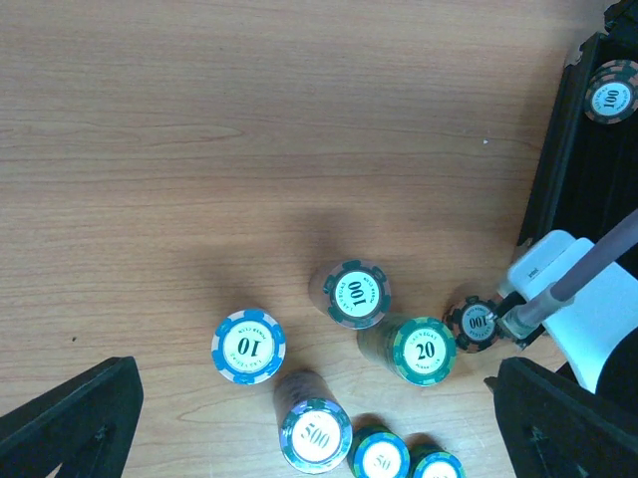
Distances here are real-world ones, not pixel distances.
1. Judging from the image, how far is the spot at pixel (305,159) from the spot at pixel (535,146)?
Approx. 20.0cm.
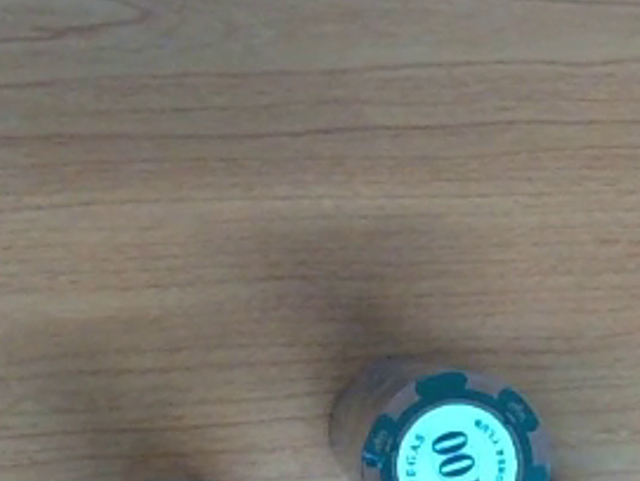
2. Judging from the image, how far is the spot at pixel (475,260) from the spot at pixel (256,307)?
Approx. 6.4cm.
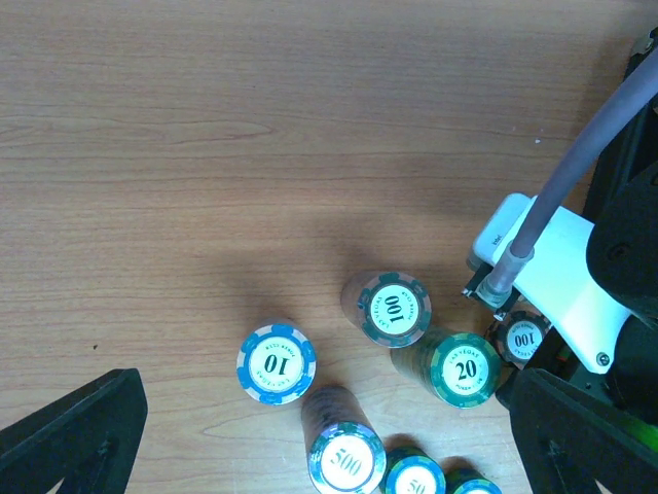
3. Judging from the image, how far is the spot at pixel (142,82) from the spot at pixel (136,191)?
Approx. 7.6cm.
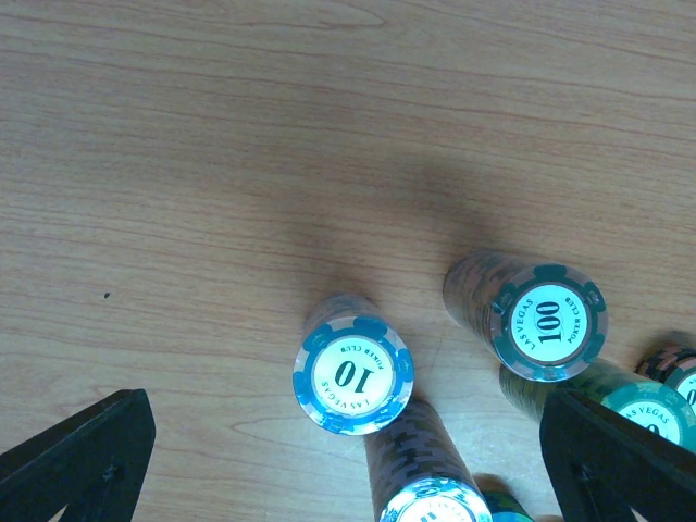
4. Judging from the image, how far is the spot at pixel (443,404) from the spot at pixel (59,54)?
Approx. 24.6cm.
